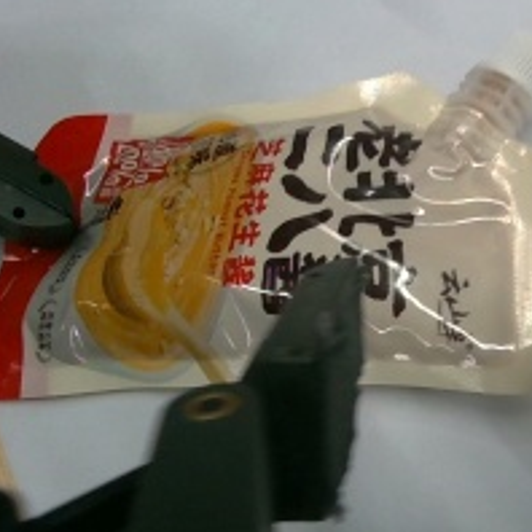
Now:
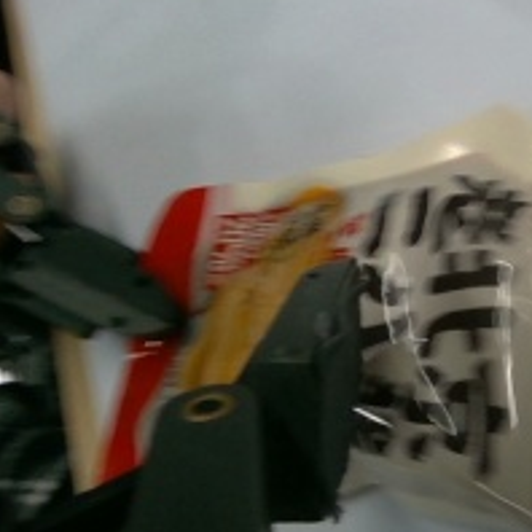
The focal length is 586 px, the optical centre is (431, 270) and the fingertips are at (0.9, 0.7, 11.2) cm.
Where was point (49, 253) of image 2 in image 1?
out of view
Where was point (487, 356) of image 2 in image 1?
[400, 238]
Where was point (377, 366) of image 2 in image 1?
[300, 245]
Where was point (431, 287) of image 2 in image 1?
[349, 195]
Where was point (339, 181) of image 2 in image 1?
[244, 119]
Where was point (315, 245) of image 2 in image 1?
[238, 161]
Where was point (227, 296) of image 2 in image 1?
[138, 204]
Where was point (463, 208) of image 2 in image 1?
[374, 141]
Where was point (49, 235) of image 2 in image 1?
out of view
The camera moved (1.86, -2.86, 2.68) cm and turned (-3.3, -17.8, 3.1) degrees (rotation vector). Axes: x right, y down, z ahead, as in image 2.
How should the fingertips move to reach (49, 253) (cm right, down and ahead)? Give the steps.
Same point in image 1: out of view, so can't triangulate
Depth by eye ≈ 14.8 cm
Right of the camera = (x - centre x) * depth / focal length = (49 - 431) * 14.8 / 586 = -9.6 cm
Down from the camera = (y - centre y) * depth / focal length = (253 - 270) * 14.8 / 586 = -0.4 cm
From the fingertips = (right, down, depth) - fingertips = (-9.6, -0.4, 14.8) - (0.9, 0.7, 11.2) = (-10.5, -1.1, 3.6) cm
Is that point where the fingertips would close? no
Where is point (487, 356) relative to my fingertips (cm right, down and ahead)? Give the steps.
Same point in image 1: (400, 238)
Lens distortion: small
With the camera's turn undone = (400, 238) rotated by (3.3, 17.8, -3.1) degrees = (583, 199)
Parallax in y = 199 - 356 = -157 px
Pixels from centre = 199 - 270 = -71 px
Depth = (focal length * move down - pixels from centre * move ahead) / parallax = (586 * (-2.86) - (-71) * 2.68) / (-157) = (-1675.96 - (-190.28)) / (-157) = -1485.68 / (-157) = 9.5 cm
Right of the camera = (x - centre x) * depth / focal length = (487 - 431) * 9.5 / 586 = 0.9 cm
Down from the camera = (y - centre y) * depth / focal length = (356 - 270) * 9.5 / 586 = 1.4 cm
From the fingertips = (right, down, depth) - fingertips = (0.9, 1.4, 9.5) - (0.9, 0.7, 11.2) = (0.0, 0.7, -1.7) cm
Is that point where the fingertips would close? yes
